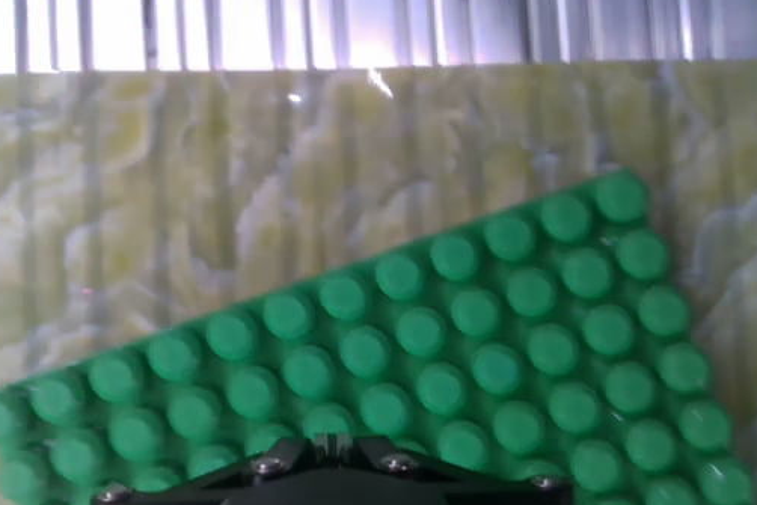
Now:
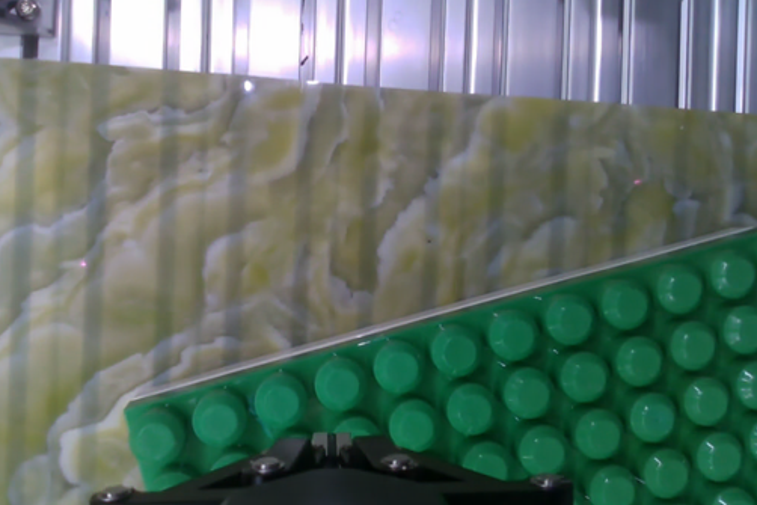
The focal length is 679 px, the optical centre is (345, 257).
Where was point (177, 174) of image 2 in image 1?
[33, 170]
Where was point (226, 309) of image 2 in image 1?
[90, 297]
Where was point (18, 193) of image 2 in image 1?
out of view
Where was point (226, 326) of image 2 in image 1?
[90, 314]
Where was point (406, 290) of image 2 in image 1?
[266, 265]
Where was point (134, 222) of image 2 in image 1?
out of view
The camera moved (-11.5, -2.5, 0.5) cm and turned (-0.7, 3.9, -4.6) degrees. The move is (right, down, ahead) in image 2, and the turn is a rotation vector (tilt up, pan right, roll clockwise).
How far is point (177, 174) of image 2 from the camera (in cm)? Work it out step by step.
In image 1: (33, 170)
Lens distortion: small
With the camera's turn undone = (33, 170) rotated by (0.7, -3.9, 4.6) degrees = (-17, 131)
Parallax in x = -17 − 177 = -194 px
Pixels from centre = -17 − 345 = -362 px
Depth = (focal length × move right − pixels from centre × move ahead) ÷ parallax = (679 × (-11.5) − (-362) × 0.5) ÷ (-194) = (-7808.5 − (-181)) ÷ (-194) = -7627.5 ÷ (-194) = 39.3 cm
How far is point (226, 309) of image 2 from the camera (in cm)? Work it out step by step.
In image 1: (90, 297)
Lens distortion: small
With the camera's turn undone = (90, 297) rotated by (0.7, -3.9, 4.6) degrees = (34, 267)
Parallax in x = 34 − 226 = -192 px
Pixels from centre = 34 − 345 = -311 px
Depth = (focal length × move right − pixels from centre × move ahead) ÷ parallax = (679 × (-11.5) − (-311) × 0.5) ÷ (-192) = (-7808.5 − (-155.5)) ÷ (-192) = -7653 ÷ (-192) = 39.9 cm
